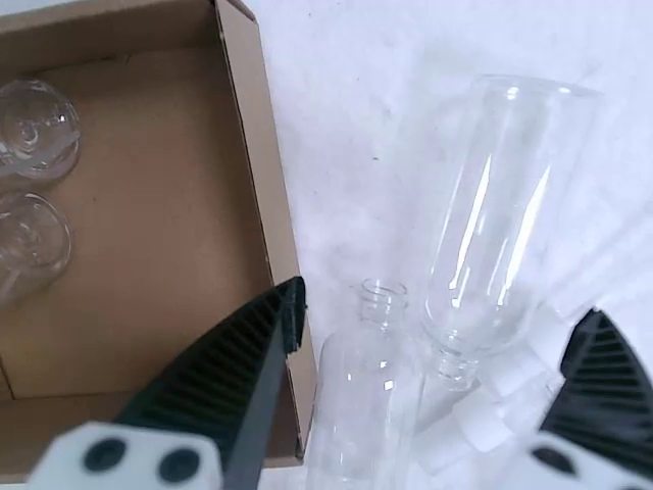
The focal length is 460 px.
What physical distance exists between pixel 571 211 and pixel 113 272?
191mm

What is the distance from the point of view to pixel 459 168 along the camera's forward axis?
0.588 ft

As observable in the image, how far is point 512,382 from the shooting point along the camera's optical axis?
7.79 inches

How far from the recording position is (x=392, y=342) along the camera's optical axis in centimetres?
19.6

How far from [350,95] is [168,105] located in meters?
0.071

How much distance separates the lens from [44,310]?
0.207 meters

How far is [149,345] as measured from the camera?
20.7 centimetres

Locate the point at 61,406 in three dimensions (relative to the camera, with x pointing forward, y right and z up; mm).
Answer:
(206, -122, -72)

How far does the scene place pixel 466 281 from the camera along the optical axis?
0.615 feet

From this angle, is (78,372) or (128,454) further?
(78,372)

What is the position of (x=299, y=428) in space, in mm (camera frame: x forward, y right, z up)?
(163, -12, -65)

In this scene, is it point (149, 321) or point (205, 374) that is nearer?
point (205, 374)

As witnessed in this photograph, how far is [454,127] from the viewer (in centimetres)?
17.6

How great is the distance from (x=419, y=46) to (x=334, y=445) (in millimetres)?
173

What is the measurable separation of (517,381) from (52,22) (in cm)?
20.9

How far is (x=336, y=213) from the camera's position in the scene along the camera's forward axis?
186 mm

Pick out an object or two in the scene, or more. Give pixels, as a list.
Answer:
- box [244, 153]

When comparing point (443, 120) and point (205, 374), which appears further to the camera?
point (443, 120)
